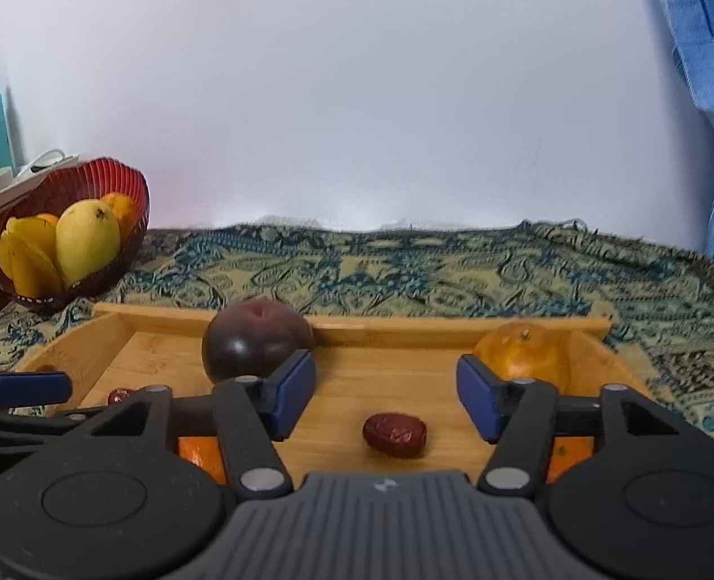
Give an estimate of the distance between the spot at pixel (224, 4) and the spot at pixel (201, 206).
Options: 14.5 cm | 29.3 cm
29.3 cm
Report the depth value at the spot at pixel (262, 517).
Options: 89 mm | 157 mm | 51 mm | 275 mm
51 mm
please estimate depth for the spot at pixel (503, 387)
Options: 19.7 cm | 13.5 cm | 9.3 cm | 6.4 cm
9.3 cm
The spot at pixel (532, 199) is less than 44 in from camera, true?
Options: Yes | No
Yes
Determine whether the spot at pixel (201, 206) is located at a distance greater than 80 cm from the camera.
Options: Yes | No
No
